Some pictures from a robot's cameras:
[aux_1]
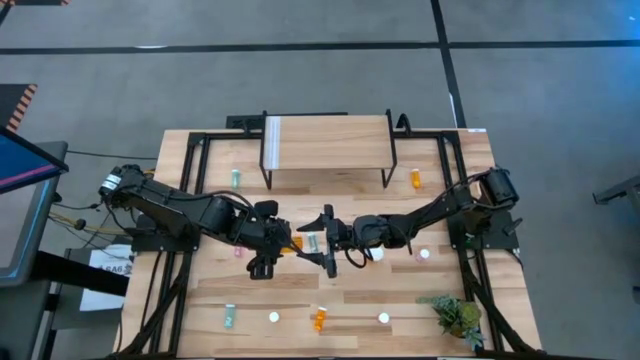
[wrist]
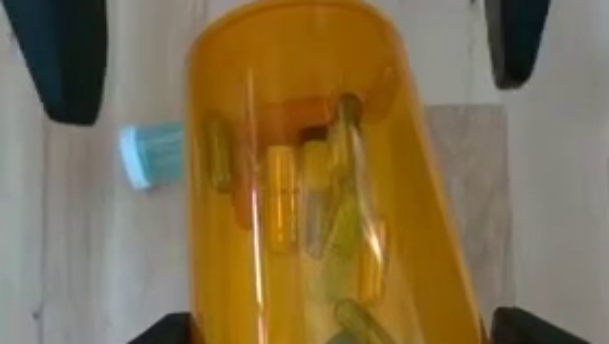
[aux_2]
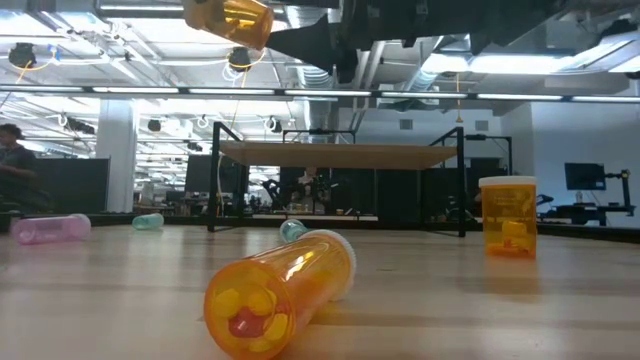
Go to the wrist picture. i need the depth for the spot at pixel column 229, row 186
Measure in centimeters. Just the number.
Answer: 10.2
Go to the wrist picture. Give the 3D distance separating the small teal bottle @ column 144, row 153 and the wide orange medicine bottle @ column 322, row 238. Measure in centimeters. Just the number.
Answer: 22.4
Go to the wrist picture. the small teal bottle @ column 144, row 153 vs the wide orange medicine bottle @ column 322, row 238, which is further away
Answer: small teal bottle
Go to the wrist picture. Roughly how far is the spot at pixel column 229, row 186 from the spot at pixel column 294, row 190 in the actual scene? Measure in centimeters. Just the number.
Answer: 1.1
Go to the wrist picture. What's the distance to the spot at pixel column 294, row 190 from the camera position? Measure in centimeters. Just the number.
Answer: 9.7
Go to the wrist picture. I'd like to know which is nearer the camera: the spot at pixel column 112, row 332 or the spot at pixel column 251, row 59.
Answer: spot at pixel column 251, row 59
